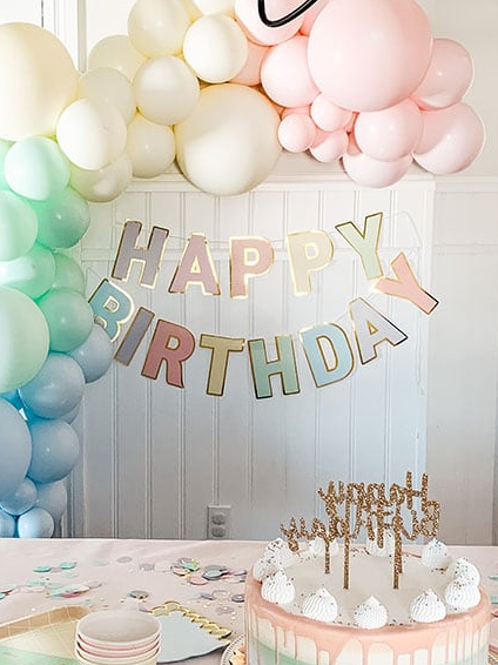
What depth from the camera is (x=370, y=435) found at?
3157 mm

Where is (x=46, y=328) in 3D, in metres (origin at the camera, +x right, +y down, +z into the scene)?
(-0.50, -0.01, 2.48)

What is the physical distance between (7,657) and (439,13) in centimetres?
256

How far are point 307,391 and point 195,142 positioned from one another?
90cm

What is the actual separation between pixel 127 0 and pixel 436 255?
130cm

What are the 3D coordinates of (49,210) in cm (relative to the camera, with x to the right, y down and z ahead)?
(-50, -31, 250)

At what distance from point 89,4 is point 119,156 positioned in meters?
0.73

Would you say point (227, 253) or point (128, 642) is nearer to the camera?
point (128, 642)

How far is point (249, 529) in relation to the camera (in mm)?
3205

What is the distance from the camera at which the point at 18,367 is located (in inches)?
94.4

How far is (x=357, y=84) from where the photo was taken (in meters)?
2.39

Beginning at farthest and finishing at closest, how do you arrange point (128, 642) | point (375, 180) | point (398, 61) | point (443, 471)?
point (443, 471), point (375, 180), point (398, 61), point (128, 642)

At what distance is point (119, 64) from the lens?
8.61ft

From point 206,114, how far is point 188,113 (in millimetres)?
57

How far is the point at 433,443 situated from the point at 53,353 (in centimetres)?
142

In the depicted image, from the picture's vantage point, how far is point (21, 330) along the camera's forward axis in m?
2.37

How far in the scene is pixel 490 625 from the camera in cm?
155

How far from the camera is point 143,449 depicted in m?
3.16

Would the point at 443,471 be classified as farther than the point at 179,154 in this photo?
Yes

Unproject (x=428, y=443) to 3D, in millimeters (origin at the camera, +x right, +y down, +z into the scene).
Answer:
(596, 368, 3434)

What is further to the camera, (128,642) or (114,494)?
(114,494)

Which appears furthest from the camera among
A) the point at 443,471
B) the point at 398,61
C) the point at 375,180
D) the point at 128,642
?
the point at 443,471

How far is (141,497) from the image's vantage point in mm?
3180
